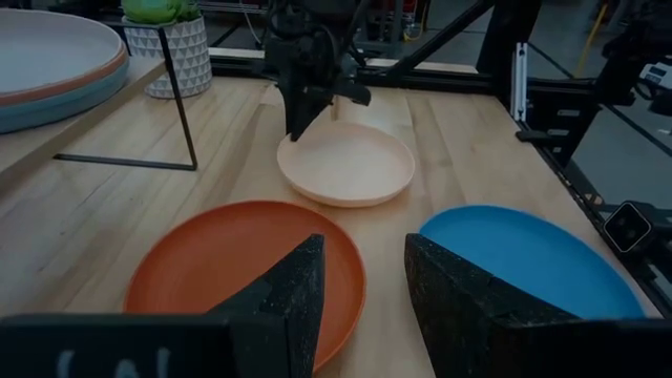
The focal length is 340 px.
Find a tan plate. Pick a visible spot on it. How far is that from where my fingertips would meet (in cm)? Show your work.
Where the fingertips would meet: pixel (369, 251), depth ≈ 11.0 cm
Tan plate: pixel (349, 164), depth ≈ 48.2 cm
Forward = object depth - fingertip depth = 48.2 - 11.0 = 37.2 cm
Right of the fingertips ≈ 0.5 cm
Down from the fingertips ≈ -5.9 cm
Distance = √(forward² + right² + down²) = √(37.2² + 0.5² + (-5.9)²) = 37.7 cm
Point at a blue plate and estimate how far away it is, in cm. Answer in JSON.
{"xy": [507, 240], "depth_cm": 36.7}
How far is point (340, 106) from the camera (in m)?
0.63
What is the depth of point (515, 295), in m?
0.07
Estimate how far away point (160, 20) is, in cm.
53.7
